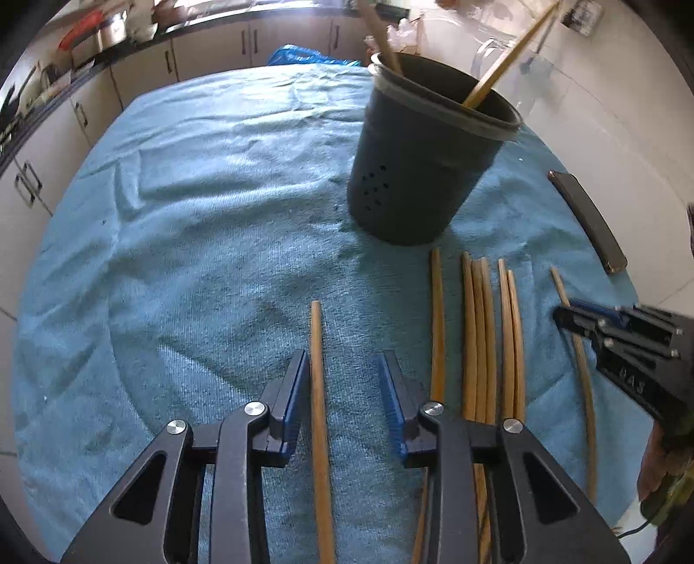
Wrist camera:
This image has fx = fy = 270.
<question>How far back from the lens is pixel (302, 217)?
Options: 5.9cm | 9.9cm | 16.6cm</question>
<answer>16.6cm</answer>
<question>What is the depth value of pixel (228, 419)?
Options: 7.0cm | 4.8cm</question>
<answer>7.0cm</answer>
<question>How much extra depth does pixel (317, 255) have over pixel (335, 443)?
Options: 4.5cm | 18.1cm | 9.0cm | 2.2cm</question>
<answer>4.5cm</answer>
